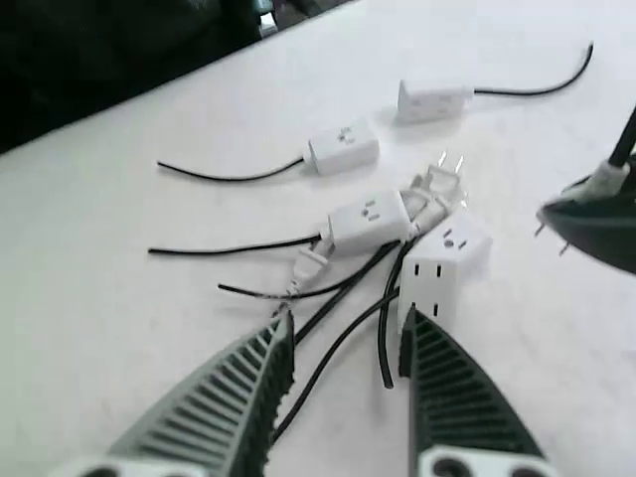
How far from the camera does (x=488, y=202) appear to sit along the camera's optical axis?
0.917 feet

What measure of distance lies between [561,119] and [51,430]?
366 mm

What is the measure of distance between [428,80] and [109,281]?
0.26 meters

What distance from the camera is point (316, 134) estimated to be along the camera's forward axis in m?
0.32

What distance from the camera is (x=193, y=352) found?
10.36 inches

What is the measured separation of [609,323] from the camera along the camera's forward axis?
0.780ft

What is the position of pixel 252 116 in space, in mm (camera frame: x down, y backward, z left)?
(-87, -341, 41)

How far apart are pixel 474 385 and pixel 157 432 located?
2.63 inches

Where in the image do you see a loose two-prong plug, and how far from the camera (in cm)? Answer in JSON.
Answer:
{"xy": [442, 179], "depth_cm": 29.2}

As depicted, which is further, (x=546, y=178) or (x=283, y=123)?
(x=283, y=123)

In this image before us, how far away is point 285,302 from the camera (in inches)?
10.61

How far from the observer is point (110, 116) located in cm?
36.2

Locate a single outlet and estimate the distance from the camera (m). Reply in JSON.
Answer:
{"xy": [370, 220], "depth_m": 0.281}

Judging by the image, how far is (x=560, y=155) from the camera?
287mm

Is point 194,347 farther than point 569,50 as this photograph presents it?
No

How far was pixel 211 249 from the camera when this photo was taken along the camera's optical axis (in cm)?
29.3

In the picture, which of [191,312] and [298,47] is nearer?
[191,312]

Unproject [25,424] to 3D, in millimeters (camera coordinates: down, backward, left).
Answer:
(110, -258, 162)

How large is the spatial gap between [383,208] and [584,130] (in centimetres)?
14.2
